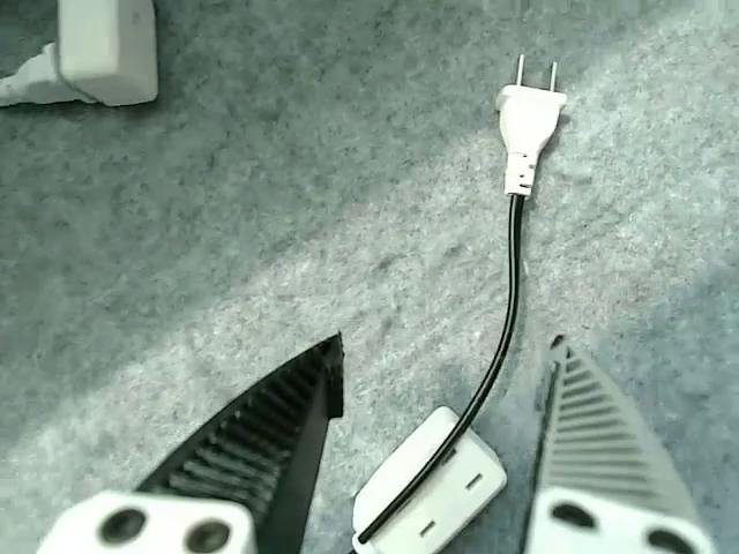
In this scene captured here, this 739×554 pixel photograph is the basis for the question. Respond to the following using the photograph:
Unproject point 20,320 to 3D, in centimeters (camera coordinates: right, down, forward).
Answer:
(-13.0, 1.6, 19.4)

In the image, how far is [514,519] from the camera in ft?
0.629

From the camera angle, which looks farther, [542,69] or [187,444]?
[542,69]

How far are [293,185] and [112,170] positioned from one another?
6.8 centimetres

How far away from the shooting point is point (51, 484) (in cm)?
19.1

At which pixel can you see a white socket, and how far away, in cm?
(433, 486), 17.2 cm

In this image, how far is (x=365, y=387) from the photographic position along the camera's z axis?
0.193m

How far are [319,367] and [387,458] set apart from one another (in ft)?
0.295

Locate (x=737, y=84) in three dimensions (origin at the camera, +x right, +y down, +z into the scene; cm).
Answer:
(14.1, -7.4, 20.0)

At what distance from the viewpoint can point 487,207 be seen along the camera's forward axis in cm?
19.5

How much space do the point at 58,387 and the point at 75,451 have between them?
0.96 inches

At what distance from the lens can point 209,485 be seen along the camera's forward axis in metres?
0.083

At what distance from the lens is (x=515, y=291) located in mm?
191

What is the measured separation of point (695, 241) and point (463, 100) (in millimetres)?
102

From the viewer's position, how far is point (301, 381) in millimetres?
113

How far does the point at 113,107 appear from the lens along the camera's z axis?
19.6cm

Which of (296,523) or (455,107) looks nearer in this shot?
(296,523)
